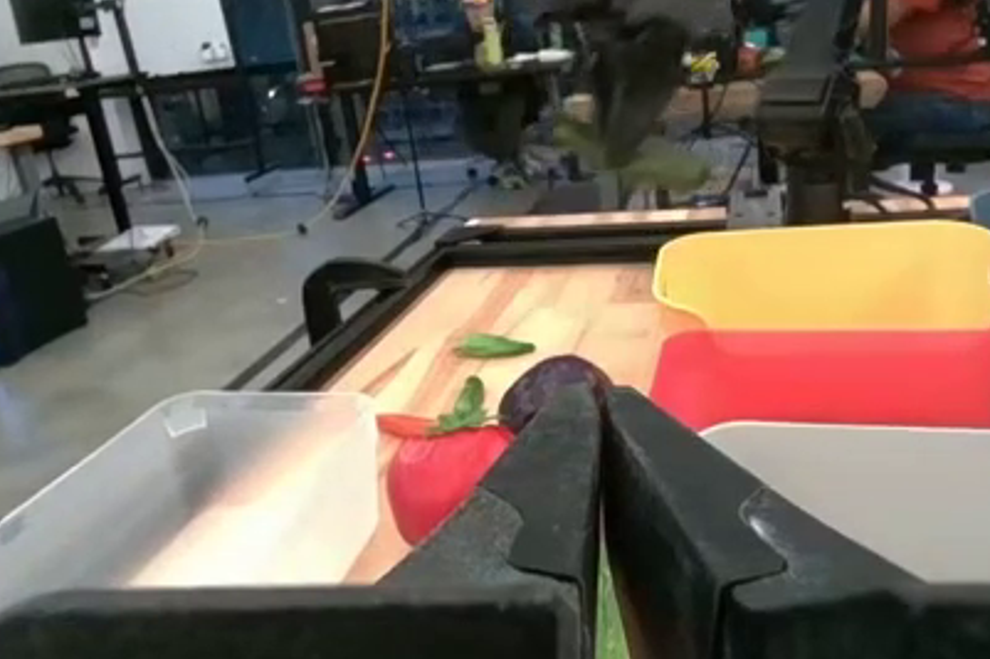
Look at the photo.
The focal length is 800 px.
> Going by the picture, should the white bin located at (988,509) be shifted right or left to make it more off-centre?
Right.
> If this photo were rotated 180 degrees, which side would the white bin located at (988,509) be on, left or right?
Left.
